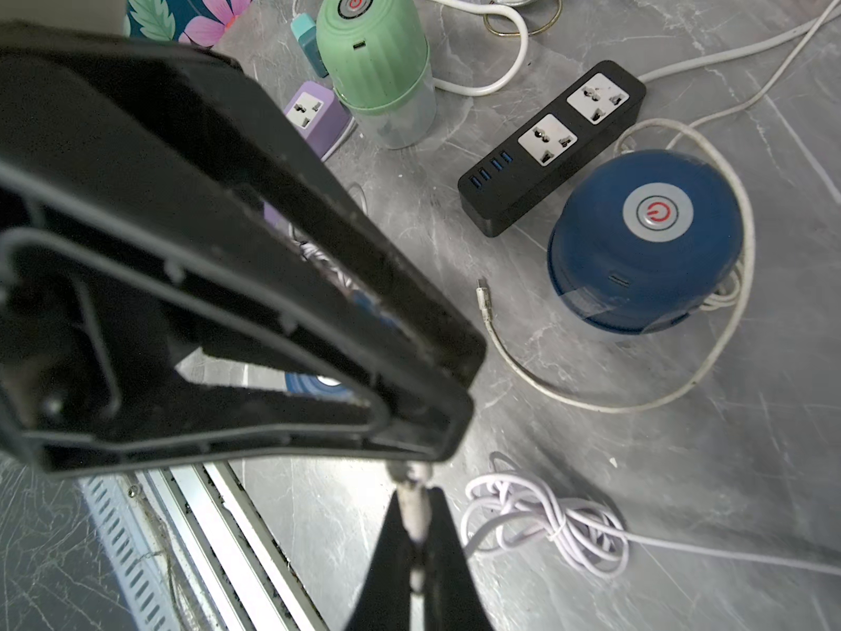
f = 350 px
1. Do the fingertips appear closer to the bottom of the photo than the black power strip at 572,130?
Yes
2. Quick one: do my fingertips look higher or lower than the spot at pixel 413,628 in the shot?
Higher
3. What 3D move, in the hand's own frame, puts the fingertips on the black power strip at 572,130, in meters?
Right by 0.129 meters, then up by 0.080 meters, then forward by 0.251 meters
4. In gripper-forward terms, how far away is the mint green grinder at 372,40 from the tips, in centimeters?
Approximately 25.1 centimeters
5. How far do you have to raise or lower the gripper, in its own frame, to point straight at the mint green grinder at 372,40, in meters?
Up by 0.136 meters
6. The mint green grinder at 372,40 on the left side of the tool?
Yes
